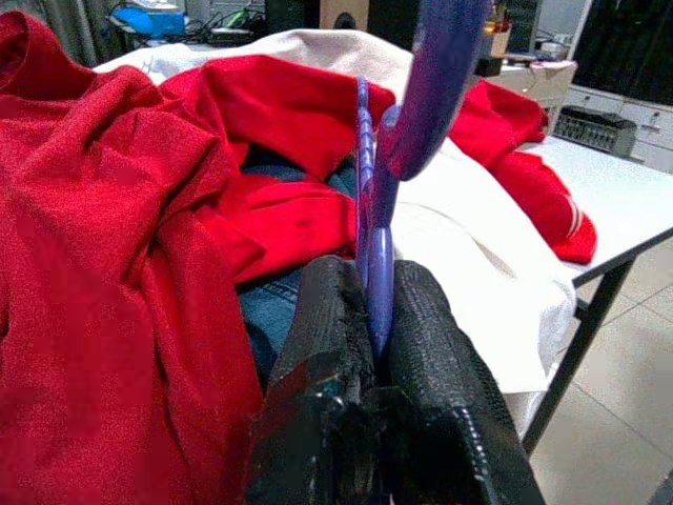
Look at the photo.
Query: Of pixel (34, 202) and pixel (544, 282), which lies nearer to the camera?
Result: pixel (34, 202)
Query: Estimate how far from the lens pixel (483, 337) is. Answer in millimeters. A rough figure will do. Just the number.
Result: 255
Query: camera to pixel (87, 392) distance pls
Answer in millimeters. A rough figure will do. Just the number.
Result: 155
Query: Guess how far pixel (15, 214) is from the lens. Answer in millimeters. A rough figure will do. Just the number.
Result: 182
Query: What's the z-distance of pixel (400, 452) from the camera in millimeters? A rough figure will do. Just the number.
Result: 59
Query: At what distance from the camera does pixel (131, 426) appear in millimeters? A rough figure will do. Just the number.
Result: 158
